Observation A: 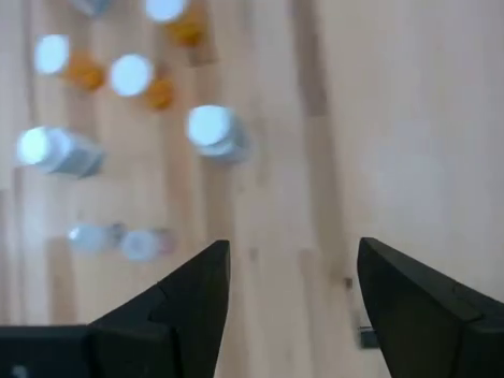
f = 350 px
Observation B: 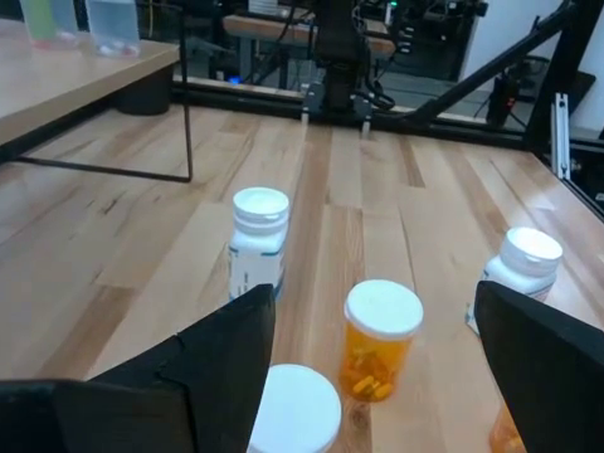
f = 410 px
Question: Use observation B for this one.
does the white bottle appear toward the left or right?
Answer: right

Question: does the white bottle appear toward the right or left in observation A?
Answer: left

